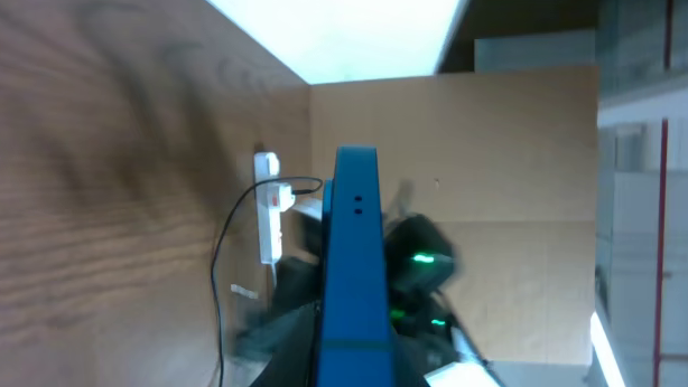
Distance from camera to pixel (359, 133): does it exceed 60 cm? Reply YES or NO. Answer: YES.
Give me the depth of pixel (653, 154). Answer in cm. Answer: 265.1 cm.
the camera and pixel (538, 84) less than 40 cm apart? Reply YES or NO. Answer: NO.
